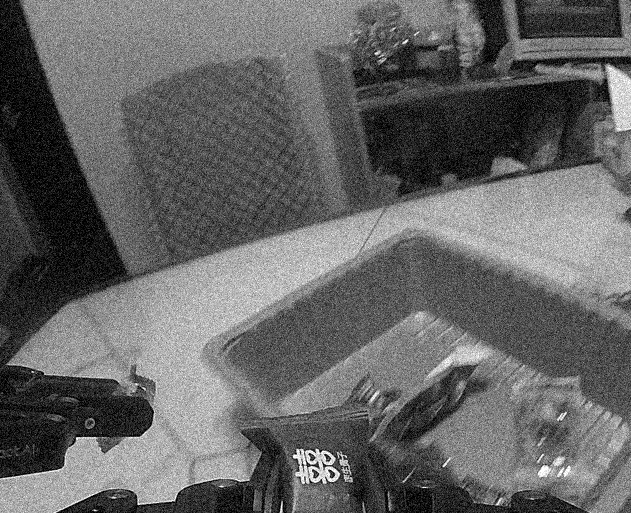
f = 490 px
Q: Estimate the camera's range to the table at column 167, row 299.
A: 56.5 cm
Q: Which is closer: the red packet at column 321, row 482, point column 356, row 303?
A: the red packet at column 321, row 482
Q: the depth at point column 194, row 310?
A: 52.7 cm
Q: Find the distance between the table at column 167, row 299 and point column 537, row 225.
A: 44.2 cm
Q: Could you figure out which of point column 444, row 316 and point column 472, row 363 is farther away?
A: point column 444, row 316
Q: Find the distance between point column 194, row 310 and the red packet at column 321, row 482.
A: 42.6 cm
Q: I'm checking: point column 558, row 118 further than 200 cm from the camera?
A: no
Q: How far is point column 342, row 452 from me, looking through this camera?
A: 13.4 cm
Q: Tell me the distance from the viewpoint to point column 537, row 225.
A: 52.5 cm
